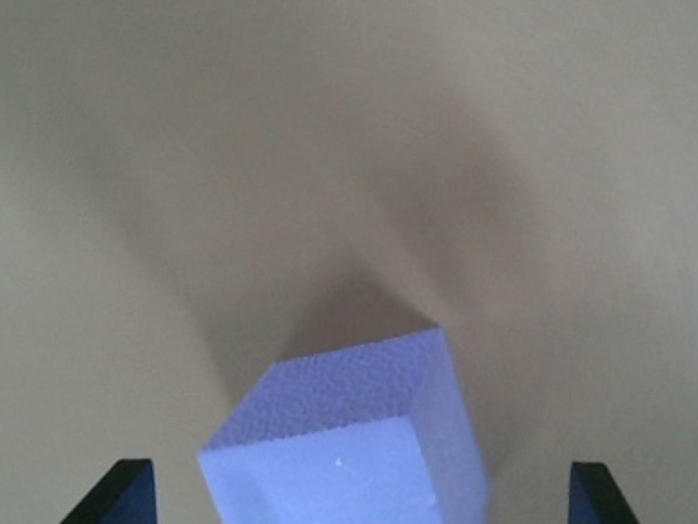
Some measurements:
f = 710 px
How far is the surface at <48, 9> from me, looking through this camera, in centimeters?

Around 22.9 cm.

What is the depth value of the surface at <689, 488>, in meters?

Around 0.220 m.

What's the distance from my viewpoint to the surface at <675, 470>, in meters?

Around 0.219 m.

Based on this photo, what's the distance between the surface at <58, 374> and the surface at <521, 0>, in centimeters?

Around 20.7 cm.

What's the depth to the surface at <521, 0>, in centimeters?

Around 19.3 cm.

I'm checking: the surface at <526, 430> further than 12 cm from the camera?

Yes.

